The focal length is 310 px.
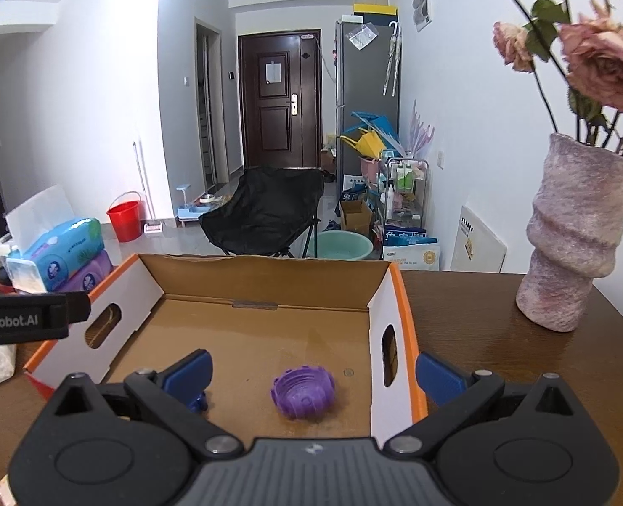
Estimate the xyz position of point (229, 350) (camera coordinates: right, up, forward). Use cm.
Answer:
(-8.8, -10.2, 31.5)

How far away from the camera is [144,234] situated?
101.88 inches

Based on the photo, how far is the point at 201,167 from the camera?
3.20 meters

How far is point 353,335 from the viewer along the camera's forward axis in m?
0.33

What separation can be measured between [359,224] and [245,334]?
1.81 meters

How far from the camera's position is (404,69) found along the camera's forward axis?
2.20m

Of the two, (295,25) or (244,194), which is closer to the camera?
(244,194)

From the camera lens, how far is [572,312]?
11.44 inches

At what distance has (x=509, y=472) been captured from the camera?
0.125 ft

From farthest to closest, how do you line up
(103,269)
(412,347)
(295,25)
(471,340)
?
1. (295,25)
2. (103,269)
3. (471,340)
4. (412,347)

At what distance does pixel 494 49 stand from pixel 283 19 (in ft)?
12.56

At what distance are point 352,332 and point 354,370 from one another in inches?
2.22

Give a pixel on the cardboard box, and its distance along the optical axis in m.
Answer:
(268, 265), 0.354 m

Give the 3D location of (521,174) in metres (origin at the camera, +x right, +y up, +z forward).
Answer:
(0.636, 0.254, 0.779)

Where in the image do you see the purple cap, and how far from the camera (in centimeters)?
[302, 391], 24.1 centimeters

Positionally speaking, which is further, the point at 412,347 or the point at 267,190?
the point at 267,190

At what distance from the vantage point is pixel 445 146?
1450mm

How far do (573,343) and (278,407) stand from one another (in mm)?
372

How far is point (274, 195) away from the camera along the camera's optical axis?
1.60 m
